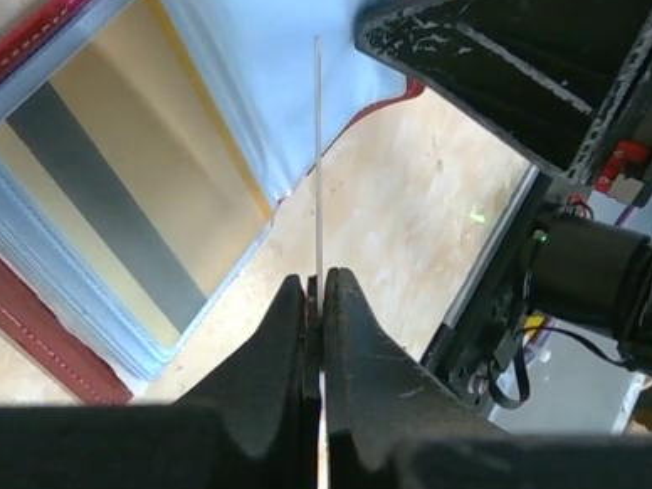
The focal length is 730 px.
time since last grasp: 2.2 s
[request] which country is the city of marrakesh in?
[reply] morocco
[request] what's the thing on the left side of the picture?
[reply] it looks like an open red wallet or card holder with clear plastic sleeves.
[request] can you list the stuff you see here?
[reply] there's a red holder with clear sleeves, a striped card, a thin pale strip, dark gripper jaws, some black equipment with wires and a light mottled surface.
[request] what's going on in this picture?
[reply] a dark gripper is pointing up from the bottom with a thin pale strip at its tips, over a light surface with an open red sleeve holder on one side and black machinery on the other.
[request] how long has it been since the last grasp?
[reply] it's been 2.2 s since the last grasp.
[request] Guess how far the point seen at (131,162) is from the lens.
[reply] About 18.0 cm.
